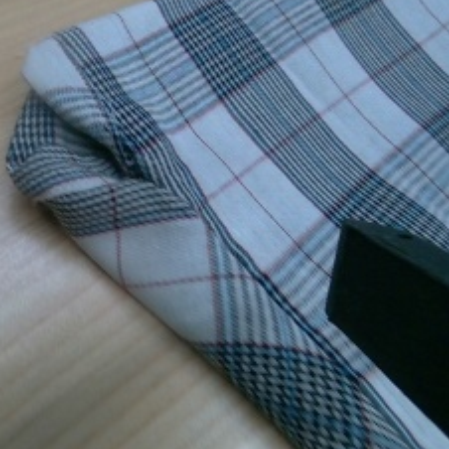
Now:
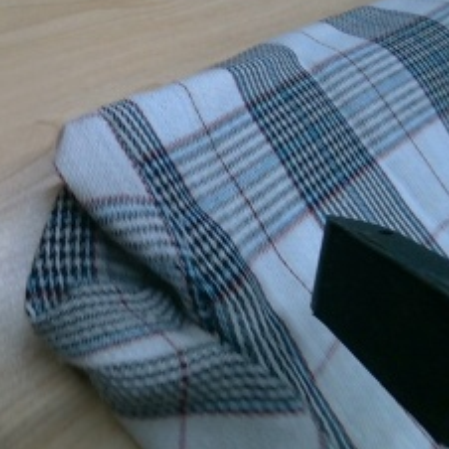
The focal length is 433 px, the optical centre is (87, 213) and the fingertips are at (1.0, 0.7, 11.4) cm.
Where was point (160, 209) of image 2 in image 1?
[95, 95]
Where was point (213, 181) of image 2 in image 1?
[141, 81]
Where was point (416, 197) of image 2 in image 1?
[308, 87]
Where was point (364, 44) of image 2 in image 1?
out of view
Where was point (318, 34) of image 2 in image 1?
out of view
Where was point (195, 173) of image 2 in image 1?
[127, 75]
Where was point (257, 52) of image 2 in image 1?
out of view
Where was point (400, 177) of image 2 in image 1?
[296, 73]
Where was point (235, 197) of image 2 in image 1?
[159, 92]
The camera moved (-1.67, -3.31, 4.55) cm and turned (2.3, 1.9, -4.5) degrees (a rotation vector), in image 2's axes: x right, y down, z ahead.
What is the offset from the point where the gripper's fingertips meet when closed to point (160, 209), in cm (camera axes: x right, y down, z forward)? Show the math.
In image 1: (95, 95)
Lens distortion: small
Corrected for the turn = (95, 95) rotated by (-2.3, -1.9, 4.5) degrees = (89, 114)
Shift in y = 114 - 209 = -95 px
Pixels from centre = 114 - 213 = -99 px
Depth = (focal length * move down - pixels from centre * move ahead) / shift = (433 * (-3.31) - (-99) * 4.55) / (-95) = (-1433.23 - (-450.45)) / (-95) = -982.78 / (-95) = 10.3 cm
Right of the camera = (x - centre x) * depth / focal length = (160 - 87) * 10.3 / 433 = 1.7 cm
Down from the camera = (y - centre y) * depth / focal length = (209 - 213) * 10.3 / 433 = -0.1 cm
From the fingertips = (right, down, depth) - fingertips = (1.7, -0.1, 10.3) - (1.0, 0.7, 11.4) = (0.7, -0.8, -1.1) cm
Between the fingers? maybe
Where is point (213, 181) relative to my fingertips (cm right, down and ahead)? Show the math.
In image 1: (141, 81)
Lens distortion: small
Corrected for the turn = (141, 81) rotated by (-2.3, -1.9, 4.5) degrees = (135, 104)
Shift in x = 135 - 213 = -78 px
Pixels from centre = 135 - 87 = 48 px
Depth = (focal length * move right - pixels from centre * move ahead) / shift = (433 * (-1.67) - 48 * 4.55) / (-78) = (-723.11 - 218.4) / (-78) = -941.51 / (-78) = 12.1 cm
Right of the camera = (x - centre x) * depth / focal length = (213 - 87) * 12.1 / 433 = 3.5 cm
Down from the camera = (y - centre y) * depth / focal length = (181 - 213) * 12.1 / 433 = -0.9 cm
From the fingertips = (right, down, depth) - fingertips = (3.5, -0.9, 12.1) - (1.0, 0.7, 11.4) = (2.5, -1.6, 0.7) cm
Between the fingers? maybe
